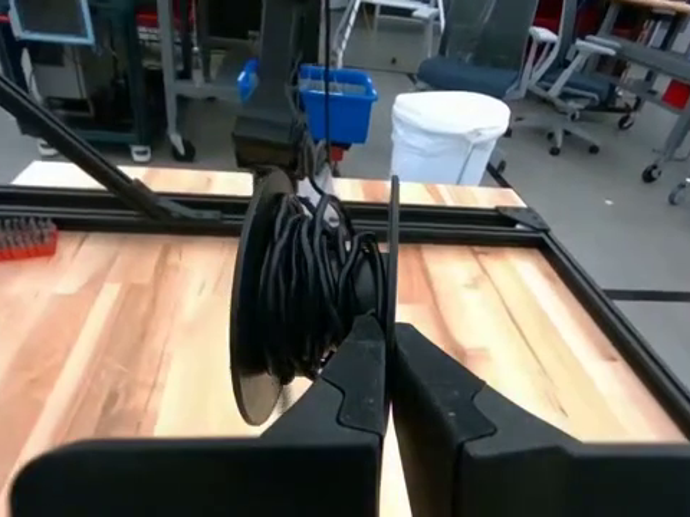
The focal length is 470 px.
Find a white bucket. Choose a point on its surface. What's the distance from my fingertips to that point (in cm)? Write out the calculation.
Where the fingertips would meet: pixel (388, 339), depth ≈ 10.9 cm
White bucket: pixel (450, 124), depth ≈ 158.9 cm
Ahead = object depth − fingertip depth = 158.9 − 10.9 = 148.0 cm
Right of the fingertips ≈ 35.8 cm
Down from the fingertips ≈ -48.5 cm
Total distance = √(ahead² + right² + down²) = √(148.0² + 35.8² + (-48.5)²) = 159.8 cm
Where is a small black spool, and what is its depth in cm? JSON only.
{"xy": [256, 382], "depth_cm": 12.8}
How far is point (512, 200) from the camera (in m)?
0.75
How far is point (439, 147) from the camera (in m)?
1.63
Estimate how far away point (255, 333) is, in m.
0.13
